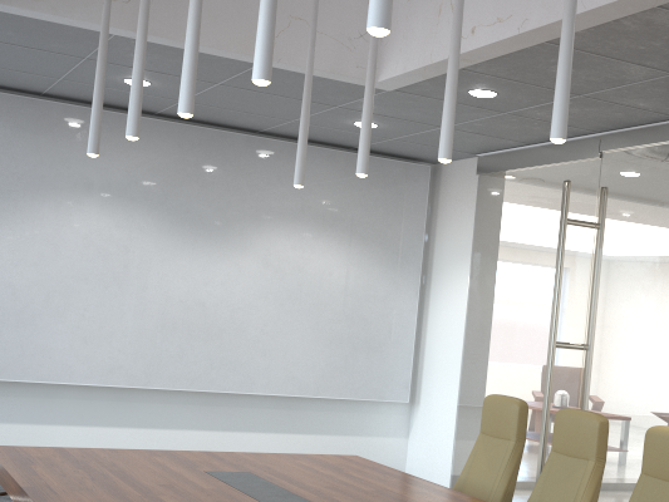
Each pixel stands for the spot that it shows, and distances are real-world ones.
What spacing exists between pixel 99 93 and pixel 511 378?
4712mm

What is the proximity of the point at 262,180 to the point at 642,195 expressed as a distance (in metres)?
3.87

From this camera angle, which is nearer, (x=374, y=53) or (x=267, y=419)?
(x=374, y=53)

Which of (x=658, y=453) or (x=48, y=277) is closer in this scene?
(x=658, y=453)

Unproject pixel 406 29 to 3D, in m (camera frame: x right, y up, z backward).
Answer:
(0.49, 1.51, -7.70)

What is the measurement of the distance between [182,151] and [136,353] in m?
1.91

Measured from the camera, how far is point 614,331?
8.63 meters

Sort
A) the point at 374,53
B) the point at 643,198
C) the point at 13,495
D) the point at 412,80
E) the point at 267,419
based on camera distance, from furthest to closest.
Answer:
the point at 267,419 → the point at 643,198 → the point at 412,80 → the point at 374,53 → the point at 13,495

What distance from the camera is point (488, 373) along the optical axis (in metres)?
10.3

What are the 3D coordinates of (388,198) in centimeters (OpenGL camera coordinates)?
(55, 53, -1139)

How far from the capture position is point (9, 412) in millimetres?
10114

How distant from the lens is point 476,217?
35.5ft

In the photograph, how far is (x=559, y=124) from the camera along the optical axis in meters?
4.68

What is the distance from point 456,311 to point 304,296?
1514mm

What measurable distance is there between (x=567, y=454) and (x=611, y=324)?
2.81 m

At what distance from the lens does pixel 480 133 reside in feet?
31.9

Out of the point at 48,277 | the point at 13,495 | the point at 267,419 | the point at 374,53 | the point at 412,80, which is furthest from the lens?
the point at 267,419

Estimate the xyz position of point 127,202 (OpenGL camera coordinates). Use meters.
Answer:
(-1.86, 0.43, -10.35)

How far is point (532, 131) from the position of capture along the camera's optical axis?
932cm

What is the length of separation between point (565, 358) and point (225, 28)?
12.8 ft

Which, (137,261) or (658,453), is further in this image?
(137,261)

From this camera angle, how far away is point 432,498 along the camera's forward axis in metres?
5.74

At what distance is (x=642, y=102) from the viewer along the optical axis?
305 inches
